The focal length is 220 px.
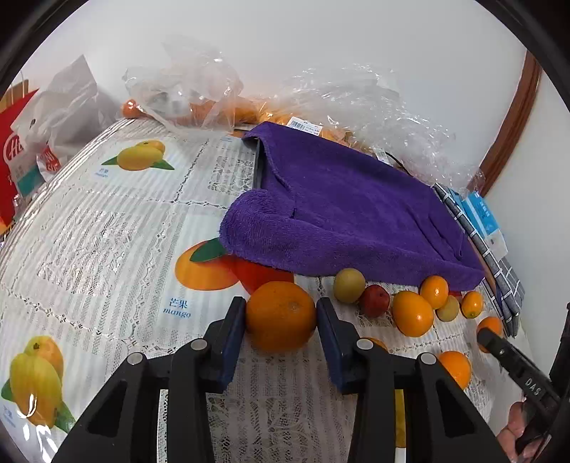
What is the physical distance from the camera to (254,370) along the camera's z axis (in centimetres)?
10.5

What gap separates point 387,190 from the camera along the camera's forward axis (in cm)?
31.3

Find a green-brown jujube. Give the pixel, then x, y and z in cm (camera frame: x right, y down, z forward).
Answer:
[348,286], at (4.7, 2.7, 14.5)

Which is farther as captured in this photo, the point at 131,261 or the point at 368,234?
the point at 368,234

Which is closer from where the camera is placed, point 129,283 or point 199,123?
point 129,283

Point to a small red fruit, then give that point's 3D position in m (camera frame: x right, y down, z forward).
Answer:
(373, 300), at (0.066, 0.039, 0.144)

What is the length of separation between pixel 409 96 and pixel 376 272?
18.55 inches

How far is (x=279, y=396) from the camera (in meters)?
0.098

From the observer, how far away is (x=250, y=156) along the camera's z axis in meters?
0.255

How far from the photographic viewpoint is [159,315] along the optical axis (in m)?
0.107

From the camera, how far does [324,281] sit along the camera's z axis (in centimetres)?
16.3

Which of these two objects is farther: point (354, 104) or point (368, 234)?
point (354, 104)

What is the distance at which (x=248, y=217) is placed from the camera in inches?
5.24

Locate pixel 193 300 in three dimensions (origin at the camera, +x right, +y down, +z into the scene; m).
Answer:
(-0.053, 0.032, 0.121)

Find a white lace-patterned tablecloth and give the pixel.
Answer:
(107,228)

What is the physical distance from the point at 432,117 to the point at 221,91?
20.31 inches

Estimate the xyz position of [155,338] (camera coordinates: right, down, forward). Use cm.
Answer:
(-6.9, 5.0, 9.8)

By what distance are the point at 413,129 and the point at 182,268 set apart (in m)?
0.529

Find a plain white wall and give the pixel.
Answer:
(285, 42)

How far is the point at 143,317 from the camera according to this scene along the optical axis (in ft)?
0.338

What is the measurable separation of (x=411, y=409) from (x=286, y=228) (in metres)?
0.117
